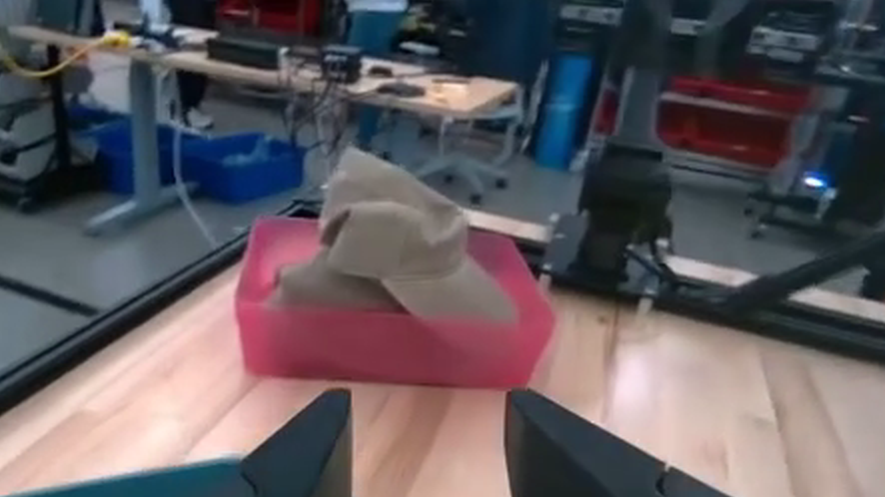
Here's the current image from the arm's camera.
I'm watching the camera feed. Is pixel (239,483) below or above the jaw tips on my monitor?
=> below
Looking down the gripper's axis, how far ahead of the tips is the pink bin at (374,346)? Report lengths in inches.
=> 14.7
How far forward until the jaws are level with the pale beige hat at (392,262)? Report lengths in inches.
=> 14.6
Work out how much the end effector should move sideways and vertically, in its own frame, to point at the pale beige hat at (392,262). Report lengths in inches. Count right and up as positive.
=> (0.1, -3.0)
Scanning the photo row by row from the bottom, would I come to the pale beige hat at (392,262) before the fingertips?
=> no
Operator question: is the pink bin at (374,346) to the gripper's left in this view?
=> yes
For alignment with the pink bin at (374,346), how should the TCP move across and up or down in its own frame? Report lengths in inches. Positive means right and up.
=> (-0.4, -5.7)
